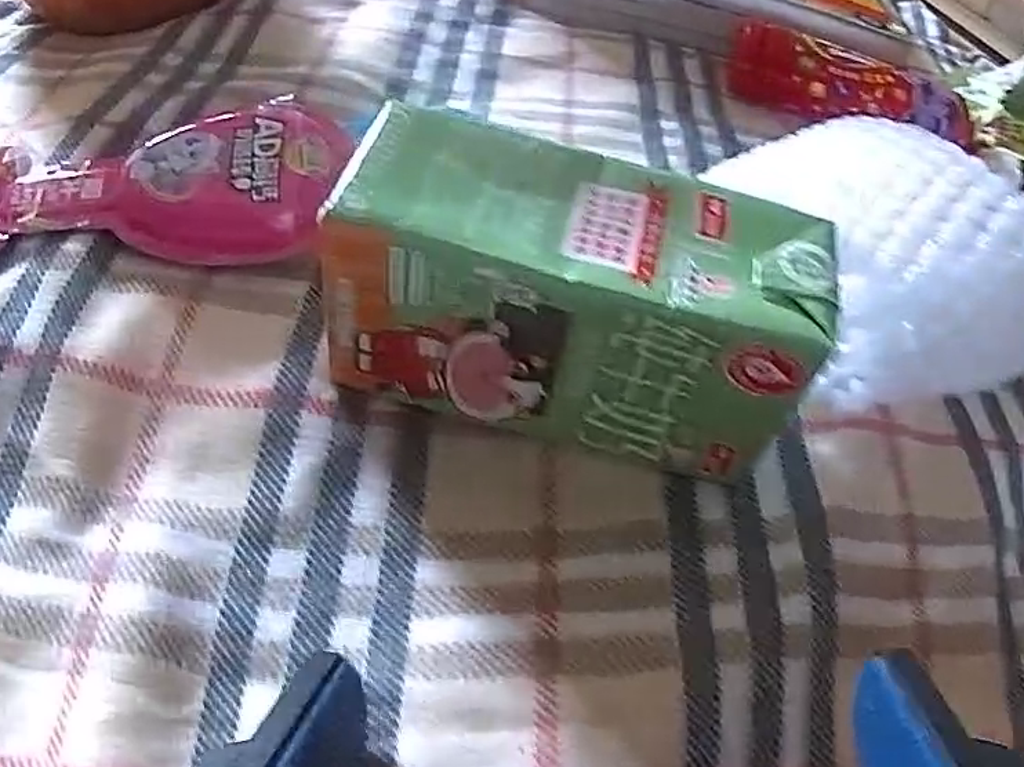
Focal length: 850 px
Does the pink pouch seen at (160, 191) fall inside the left half of the frame?
Yes
If the camera rolled a full turn around its lens axis, which side of the image would the pink pouch seen at (160, 191) be on, left or right?
Left
